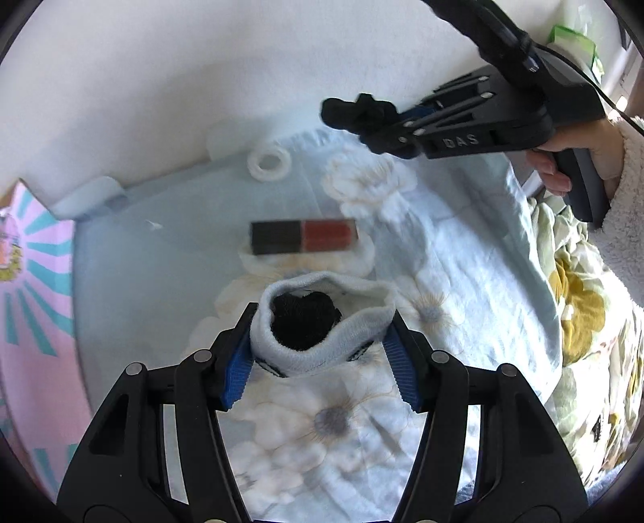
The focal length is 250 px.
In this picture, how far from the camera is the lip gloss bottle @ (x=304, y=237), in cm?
Roughly 20.0 centimeters.

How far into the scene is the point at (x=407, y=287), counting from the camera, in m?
Roughly 0.211 meters from the viewpoint.

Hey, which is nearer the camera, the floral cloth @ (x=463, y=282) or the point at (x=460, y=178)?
The floral cloth @ (x=463, y=282), it seems.

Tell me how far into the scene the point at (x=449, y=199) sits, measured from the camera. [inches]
I'd estimate 10.4 inches.

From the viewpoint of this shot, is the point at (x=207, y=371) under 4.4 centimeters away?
no

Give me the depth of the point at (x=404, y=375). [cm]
I'd say 7.8 centimeters.

